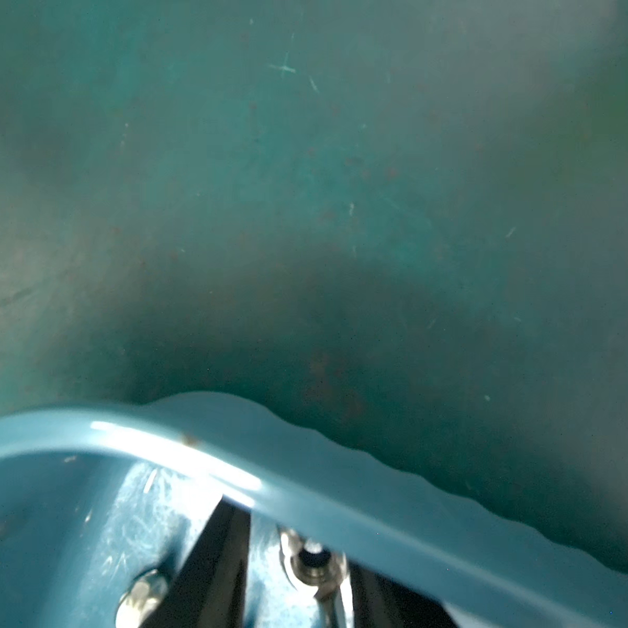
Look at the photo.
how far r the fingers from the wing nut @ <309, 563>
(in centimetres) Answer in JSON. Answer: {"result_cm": 2.5}
